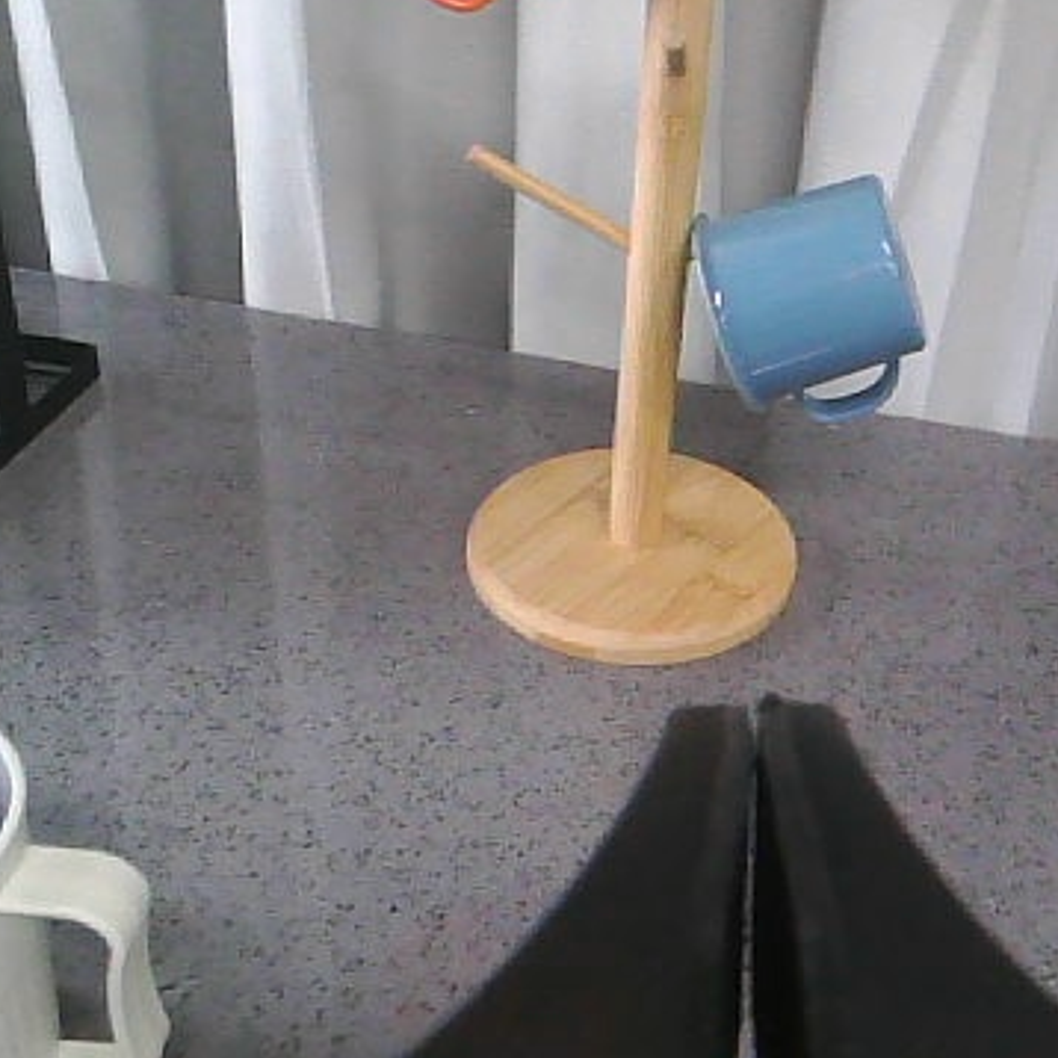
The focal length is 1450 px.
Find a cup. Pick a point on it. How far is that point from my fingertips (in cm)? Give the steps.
Where the fingertips would meet: at (783, 858), depth ≈ 11.7 cm
Cup: at (805, 273), depth ≈ 49.1 cm
Forward = object depth − fingertip depth = 49.1 − 11.7 = 37.4 cm
Right of the fingertips ≈ 1.7 cm
Down from the fingertips ≈ -9.5 cm
Total distance = √(forward² + right² + down²) = √(37.4² + 1.7² + (-9.5)²) = 38.6 cm
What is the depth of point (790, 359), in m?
0.501
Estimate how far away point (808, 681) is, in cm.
54.1
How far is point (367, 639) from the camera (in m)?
0.532
